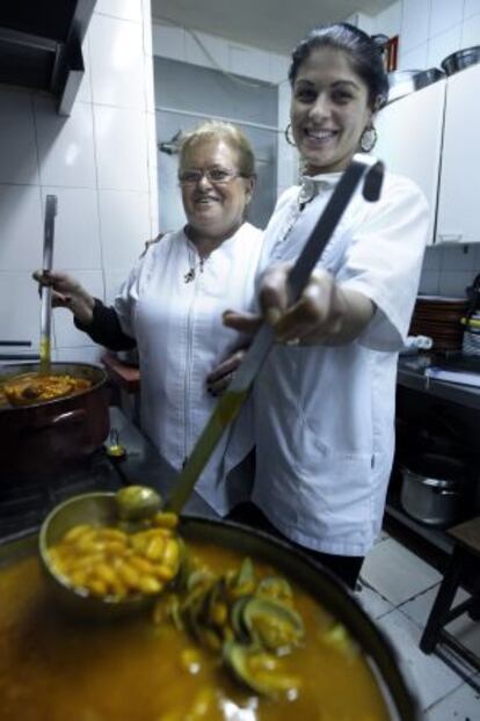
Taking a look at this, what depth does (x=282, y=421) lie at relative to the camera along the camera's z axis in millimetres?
855

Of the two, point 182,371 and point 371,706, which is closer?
point 371,706

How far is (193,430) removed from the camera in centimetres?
103

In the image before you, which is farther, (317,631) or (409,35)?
(409,35)

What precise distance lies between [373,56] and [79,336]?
1.27m

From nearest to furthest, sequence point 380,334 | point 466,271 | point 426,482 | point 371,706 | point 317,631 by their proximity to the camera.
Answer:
1. point 371,706
2. point 317,631
3. point 380,334
4. point 426,482
5. point 466,271

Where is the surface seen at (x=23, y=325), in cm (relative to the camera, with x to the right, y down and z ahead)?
(-75, -12, 154)

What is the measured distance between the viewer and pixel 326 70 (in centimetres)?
77

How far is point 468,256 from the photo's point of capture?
2232 millimetres

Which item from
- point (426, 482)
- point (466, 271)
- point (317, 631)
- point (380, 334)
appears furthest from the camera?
point (466, 271)

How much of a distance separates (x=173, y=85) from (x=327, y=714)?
285 centimetres

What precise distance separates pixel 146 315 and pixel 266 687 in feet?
2.65

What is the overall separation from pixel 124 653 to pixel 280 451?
0.51 metres

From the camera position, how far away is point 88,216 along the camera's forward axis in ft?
5.09

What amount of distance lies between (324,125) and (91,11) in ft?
1.60

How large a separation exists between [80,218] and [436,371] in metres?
1.46

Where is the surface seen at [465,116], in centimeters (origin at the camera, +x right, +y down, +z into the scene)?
(96, -104, 190)

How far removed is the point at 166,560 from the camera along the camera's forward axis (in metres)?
0.42

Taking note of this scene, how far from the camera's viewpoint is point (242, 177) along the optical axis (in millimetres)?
1052

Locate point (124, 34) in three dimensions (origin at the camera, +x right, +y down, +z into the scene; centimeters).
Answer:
(-38, -109, 148)

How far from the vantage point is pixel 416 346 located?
2.10 metres

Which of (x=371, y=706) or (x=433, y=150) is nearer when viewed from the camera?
(x=371, y=706)

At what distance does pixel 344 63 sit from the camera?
0.77 metres
